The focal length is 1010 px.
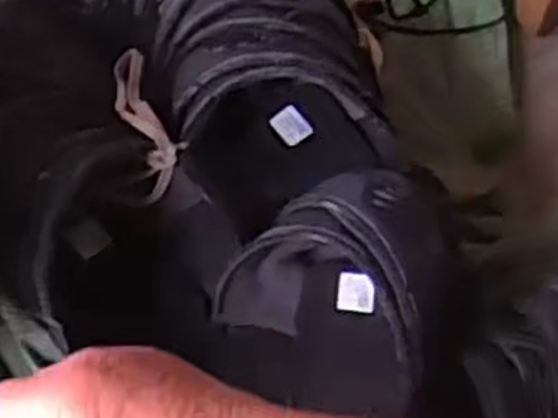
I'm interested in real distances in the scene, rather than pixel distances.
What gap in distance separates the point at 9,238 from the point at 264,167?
8.22 inches

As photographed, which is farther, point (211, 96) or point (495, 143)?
point (495, 143)

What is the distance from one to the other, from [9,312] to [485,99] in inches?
18.33

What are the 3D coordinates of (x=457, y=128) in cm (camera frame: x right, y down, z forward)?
(15.5, -7.0, 87.4)

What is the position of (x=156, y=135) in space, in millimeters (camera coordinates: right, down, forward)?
(-91, -54, 745)

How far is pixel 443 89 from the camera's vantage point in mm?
935

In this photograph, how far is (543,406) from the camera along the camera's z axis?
2.148 feet

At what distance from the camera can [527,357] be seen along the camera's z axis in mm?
677

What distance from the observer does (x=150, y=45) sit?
81.2cm

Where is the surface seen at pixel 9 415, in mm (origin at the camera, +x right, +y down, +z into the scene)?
(-82, 63, 310)

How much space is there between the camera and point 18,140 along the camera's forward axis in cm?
81.4

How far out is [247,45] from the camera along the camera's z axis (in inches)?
29.81

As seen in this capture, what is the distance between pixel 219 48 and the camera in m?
0.764

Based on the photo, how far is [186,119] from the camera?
0.744 m

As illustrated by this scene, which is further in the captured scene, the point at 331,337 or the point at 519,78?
the point at 519,78

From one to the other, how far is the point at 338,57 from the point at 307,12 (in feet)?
0.138

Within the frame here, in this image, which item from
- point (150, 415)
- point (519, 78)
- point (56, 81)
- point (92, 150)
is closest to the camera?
point (150, 415)

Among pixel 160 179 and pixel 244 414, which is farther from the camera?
pixel 160 179

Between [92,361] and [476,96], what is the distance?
691mm

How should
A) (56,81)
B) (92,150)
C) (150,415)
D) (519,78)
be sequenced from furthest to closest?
1. (519,78)
2. (56,81)
3. (92,150)
4. (150,415)

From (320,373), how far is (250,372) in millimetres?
53

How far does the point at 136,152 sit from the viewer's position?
2.455 feet

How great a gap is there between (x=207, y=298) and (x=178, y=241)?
2.28 inches
